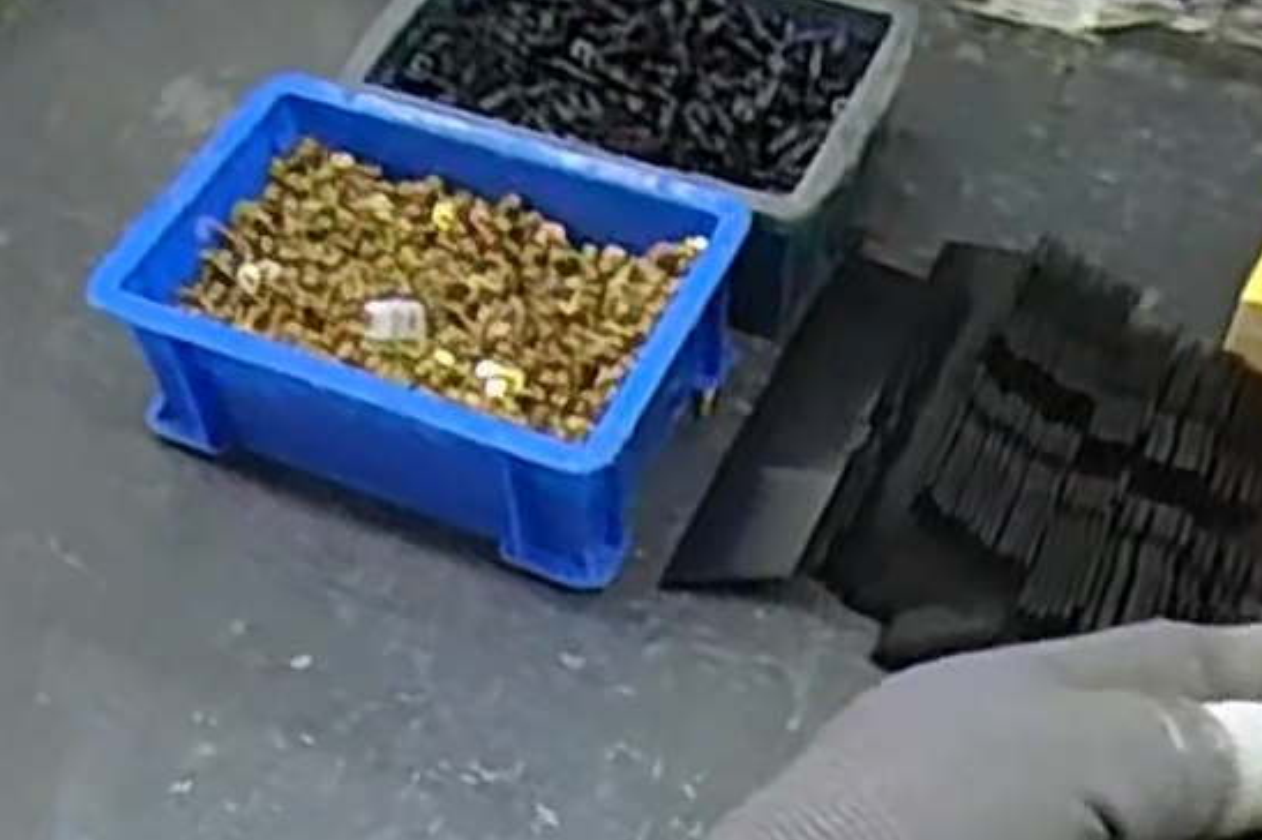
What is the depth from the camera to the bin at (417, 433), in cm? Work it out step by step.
Edges: (164, 189), (711, 392)
Physical size parallel to the image plane: about 15.3 cm
Size in pixels = sqrt((711 - 164)^2 + (392 - 189)^2) = 583 px
Focal length: about 1740 px
Distance from the camera = focal length * physical size / size in pixels = 1740 * 15.3 / 583 = 45.7 cm
